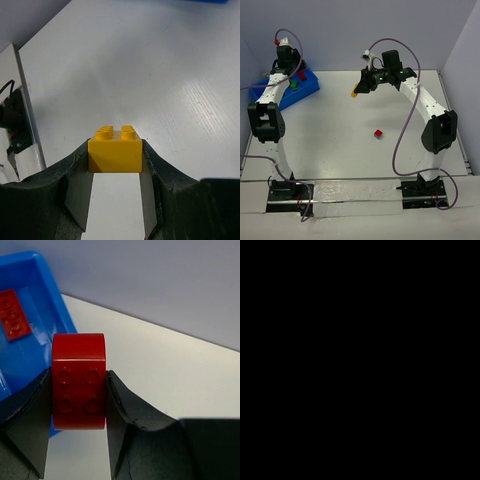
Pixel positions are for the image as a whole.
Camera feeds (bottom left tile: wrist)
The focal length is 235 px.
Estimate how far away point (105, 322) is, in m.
0.381
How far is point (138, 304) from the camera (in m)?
0.364
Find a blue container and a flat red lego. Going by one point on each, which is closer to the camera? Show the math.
Blue container: at (44, 272), depth ≈ 27.0 cm
Flat red lego: at (9, 313), depth ≈ 30.7 cm
Comparison: 27.0 < 30.7
Closer to the camera: blue container
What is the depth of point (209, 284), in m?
0.286
